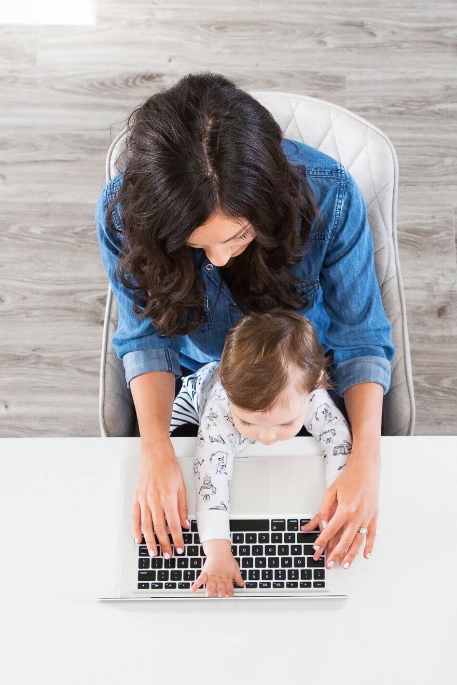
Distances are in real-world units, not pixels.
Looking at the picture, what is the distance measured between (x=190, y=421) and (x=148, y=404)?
0.17 metres

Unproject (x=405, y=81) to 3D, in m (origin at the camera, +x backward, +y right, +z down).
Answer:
(-1.93, 0.54, -0.80)

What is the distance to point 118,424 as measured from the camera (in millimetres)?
1128

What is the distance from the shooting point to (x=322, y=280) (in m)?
1.06

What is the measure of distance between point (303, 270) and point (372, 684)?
1.99ft

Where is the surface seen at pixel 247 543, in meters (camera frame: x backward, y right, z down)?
(-0.91, 0.03, 0.29)

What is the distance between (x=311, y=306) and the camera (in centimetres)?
111

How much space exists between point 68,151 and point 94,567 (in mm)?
1380

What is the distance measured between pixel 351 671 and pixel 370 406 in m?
0.38

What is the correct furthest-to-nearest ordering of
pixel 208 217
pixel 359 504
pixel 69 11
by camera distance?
pixel 69 11 → pixel 359 504 → pixel 208 217

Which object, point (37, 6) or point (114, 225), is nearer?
point (114, 225)

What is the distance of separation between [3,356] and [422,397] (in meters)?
1.15

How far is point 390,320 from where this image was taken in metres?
1.15

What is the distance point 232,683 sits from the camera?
823 mm

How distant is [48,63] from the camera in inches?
78.0

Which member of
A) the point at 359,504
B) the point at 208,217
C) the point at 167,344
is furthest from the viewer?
the point at 167,344

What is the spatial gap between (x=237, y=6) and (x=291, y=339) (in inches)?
59.6

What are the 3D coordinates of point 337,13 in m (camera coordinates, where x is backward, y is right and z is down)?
(-1.98, 0.34, -1.03)

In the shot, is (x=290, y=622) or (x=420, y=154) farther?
(x=420, y=154)

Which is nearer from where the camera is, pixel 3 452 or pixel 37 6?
pixel 3 452

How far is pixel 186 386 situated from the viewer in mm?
1213

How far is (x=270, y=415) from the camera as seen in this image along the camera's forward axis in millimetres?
909

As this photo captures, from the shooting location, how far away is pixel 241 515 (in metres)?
0.93
